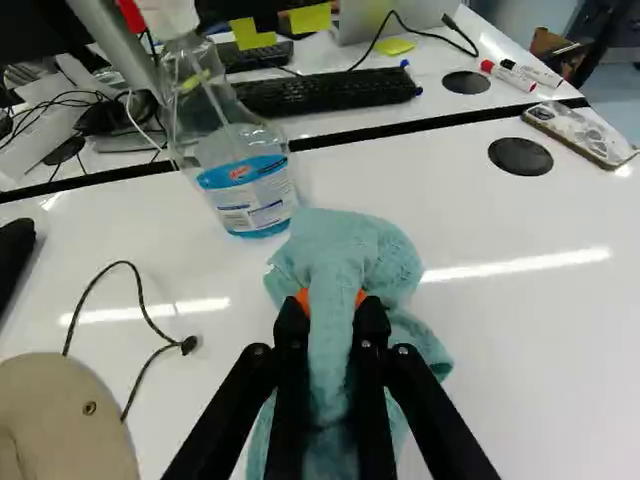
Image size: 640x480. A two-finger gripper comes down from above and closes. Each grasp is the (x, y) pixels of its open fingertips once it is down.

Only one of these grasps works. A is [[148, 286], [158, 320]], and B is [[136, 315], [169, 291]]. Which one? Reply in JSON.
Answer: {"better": "B", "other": "too_narrow"}

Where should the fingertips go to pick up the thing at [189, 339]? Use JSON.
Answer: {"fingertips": [[150, 337], [166, 302]]}

